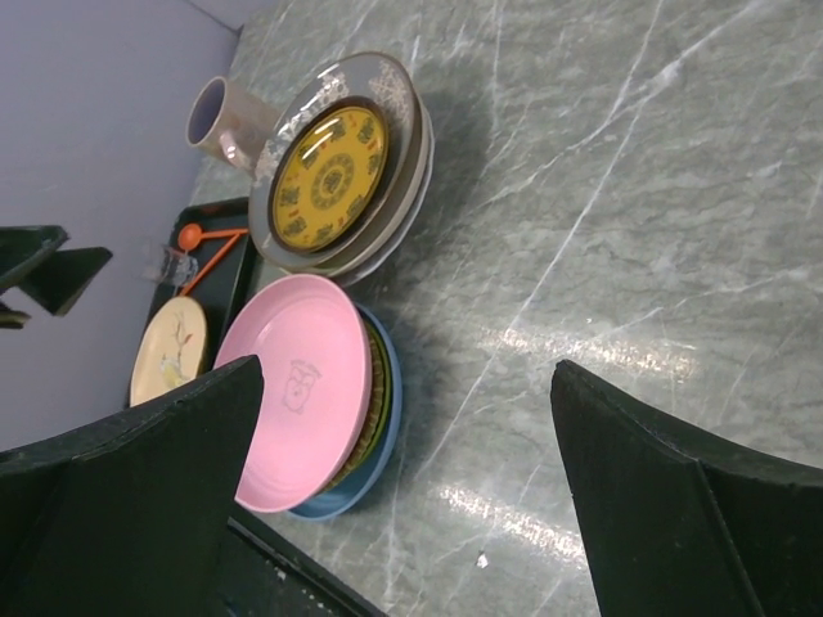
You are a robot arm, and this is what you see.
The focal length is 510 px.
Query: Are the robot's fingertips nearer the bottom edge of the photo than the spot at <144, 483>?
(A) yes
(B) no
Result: (B) no
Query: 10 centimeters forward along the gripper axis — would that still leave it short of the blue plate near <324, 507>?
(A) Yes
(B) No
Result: (B) No
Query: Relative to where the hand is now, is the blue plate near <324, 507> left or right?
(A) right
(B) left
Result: (B) left
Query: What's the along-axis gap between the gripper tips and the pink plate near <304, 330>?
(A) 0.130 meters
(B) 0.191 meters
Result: (B) 0.191 meters
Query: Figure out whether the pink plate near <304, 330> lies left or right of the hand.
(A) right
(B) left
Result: (B) left
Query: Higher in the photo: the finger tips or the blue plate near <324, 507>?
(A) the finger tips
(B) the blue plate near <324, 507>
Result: (A) the finger tips
